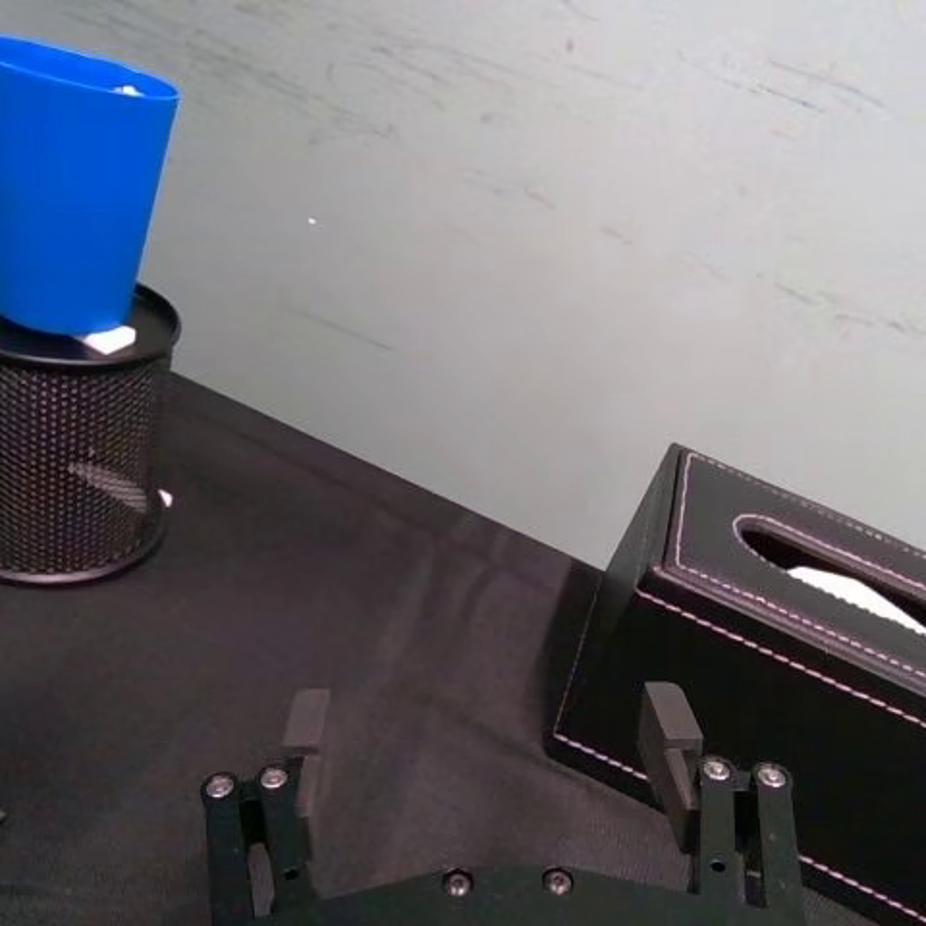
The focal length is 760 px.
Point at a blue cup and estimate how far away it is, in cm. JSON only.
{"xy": [64, 186], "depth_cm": 22.4}
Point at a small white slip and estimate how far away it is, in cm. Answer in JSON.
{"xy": [110, 340], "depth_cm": 26.1}
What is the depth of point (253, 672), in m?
0.283
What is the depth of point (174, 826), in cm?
22.3
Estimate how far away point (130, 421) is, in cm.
27.0
